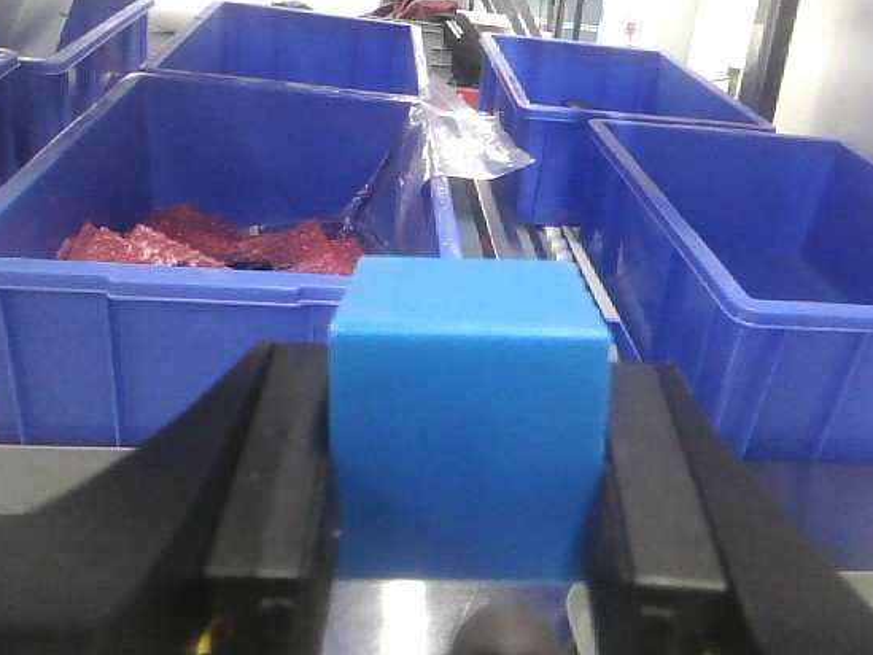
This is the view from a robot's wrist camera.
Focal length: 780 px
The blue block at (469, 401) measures 3.3 cm across.
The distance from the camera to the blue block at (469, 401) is 9.2 cm.
